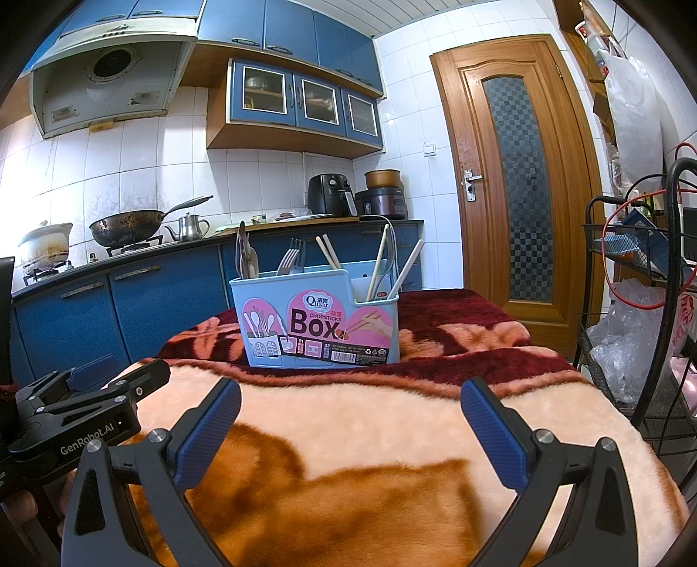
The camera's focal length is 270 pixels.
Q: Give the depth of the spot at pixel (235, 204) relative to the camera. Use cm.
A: 126.8 cm, roughly.
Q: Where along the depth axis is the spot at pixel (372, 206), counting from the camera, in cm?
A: The spot at pixel (372, 206) sits about 152.8 cm away.
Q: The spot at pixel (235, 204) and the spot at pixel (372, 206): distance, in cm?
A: It's about 79.0 cm.
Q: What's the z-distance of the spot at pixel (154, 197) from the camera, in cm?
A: 95.3 cm.
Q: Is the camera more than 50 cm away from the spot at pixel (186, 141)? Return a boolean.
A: True
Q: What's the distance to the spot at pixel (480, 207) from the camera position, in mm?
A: The camera is 1249 mm from the spot at pixel (480, 207).
